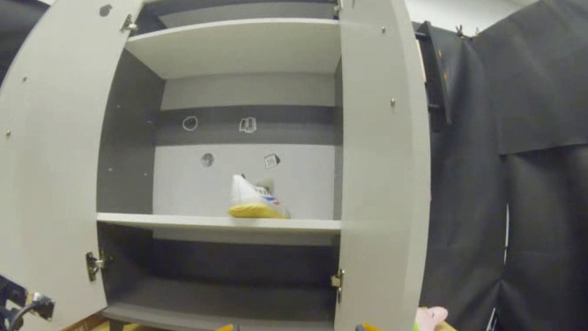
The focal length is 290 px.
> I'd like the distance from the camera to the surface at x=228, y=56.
About 67.1 cm.
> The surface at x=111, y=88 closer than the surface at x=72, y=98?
no
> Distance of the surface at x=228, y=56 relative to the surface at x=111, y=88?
I get 30.4 cm.
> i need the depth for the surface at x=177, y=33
53.7 cm from the camera.
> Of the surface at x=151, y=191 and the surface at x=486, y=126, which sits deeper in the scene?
The more distant is the surface at x=486, y=126.
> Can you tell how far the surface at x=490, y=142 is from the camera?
That's 94.8 cm.
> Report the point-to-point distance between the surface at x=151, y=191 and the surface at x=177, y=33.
It's about 48.0 cm.
